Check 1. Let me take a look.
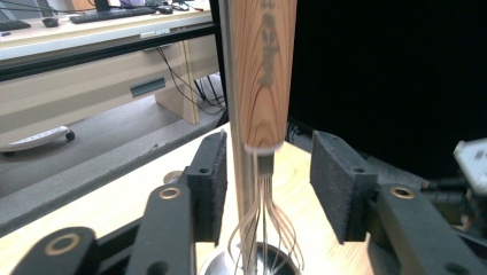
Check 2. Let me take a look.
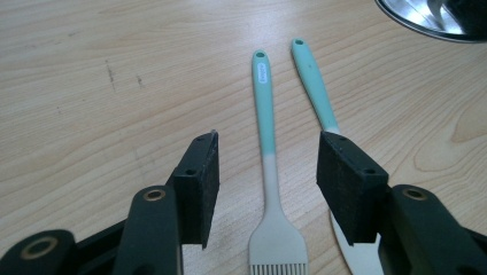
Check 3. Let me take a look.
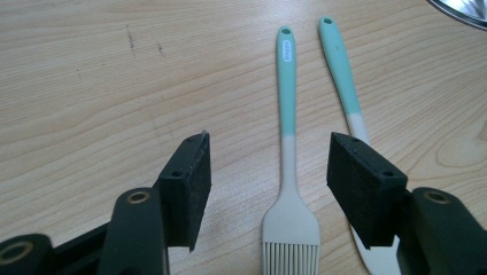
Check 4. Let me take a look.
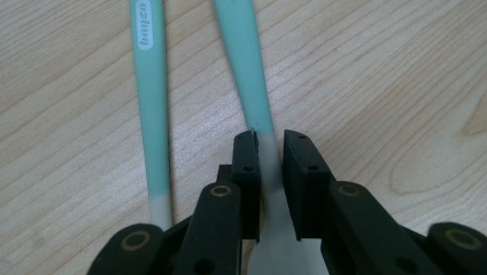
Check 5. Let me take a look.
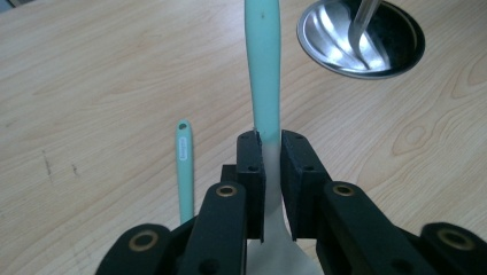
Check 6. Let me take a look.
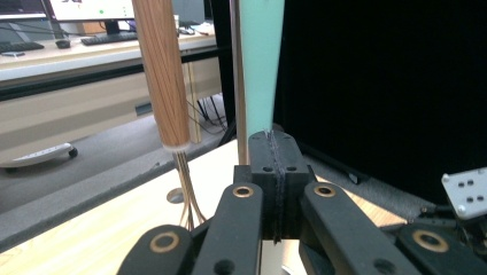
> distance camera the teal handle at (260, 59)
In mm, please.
I'd estimate 93 millimetres.
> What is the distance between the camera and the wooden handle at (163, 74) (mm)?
The depth is 121 millimetres.
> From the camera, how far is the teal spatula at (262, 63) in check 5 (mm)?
95 millimetres.
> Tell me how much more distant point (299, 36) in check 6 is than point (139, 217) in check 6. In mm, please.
It's 770 millimetres farther away.
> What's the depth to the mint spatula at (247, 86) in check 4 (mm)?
I'd say 112 millimetres.
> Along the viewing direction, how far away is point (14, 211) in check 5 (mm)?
That's 214 millimetres.
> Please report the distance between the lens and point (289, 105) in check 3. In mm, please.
Maybe 176 millimetres.
